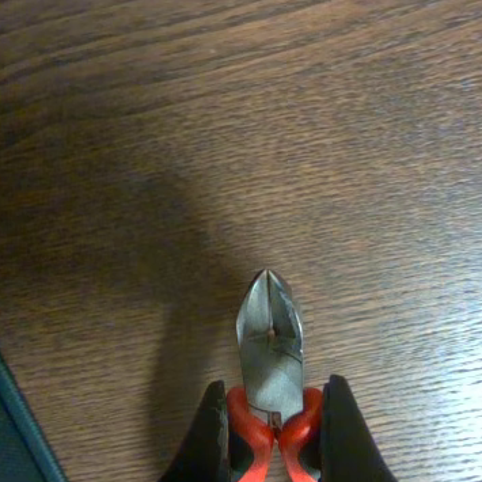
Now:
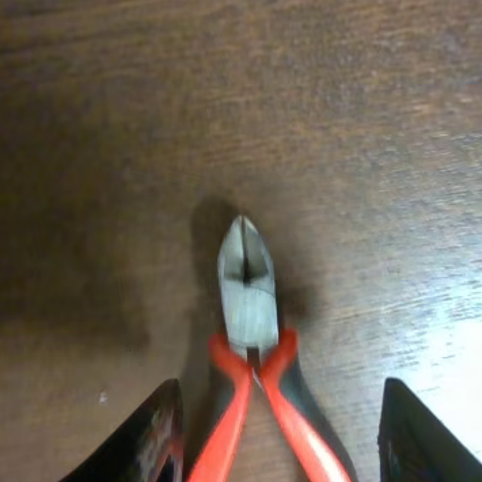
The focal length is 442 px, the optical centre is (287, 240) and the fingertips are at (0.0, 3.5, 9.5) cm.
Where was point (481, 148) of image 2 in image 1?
out of view
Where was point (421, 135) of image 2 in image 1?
out of view
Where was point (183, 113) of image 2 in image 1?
[279, 154]
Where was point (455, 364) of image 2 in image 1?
out of view
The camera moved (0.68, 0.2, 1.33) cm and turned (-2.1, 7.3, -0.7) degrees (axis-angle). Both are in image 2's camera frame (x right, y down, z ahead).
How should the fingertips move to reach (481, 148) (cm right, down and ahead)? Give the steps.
Same point in image 1: out of view, so can't triangulate
Estimated depth: about 10.6 cm
Right of the camera = (x - centre x) * depth / focal length = (481 - 287) * 10.6 / 442 = 4.7 cm
Down from the camera = (y - centre y) * depth / focal length = (148 - 240) * 10.6 / 442 = -2.2 cm
Offset = (right, down, depth) - fingertips = (4.7, -2.2, 10.6) - (0.0, 3.5, 9.5) = (4.7, -5.7, 1.1) cm
Between the fingers? no
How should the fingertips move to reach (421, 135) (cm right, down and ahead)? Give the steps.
Same point in image 1: out of view, so can't triangulate
Estimated depth: about 10.3 cm
Right of the camera = (x - centre x) * depth / focal length = (421 - 287) * 10.3 / 442 = 3.1 cm
Down from the camera = (y - centre y) * depth / focal length = (135 - 240) * 10.3 / 442 = -2.4 cm
Offset = (right, down, depth) - fingertips = (3.1, -2.4, 10.3) - (0.0, 3.5, 9.5) = (3.1, -5.9, 0.8) cm
Between the fingers? no
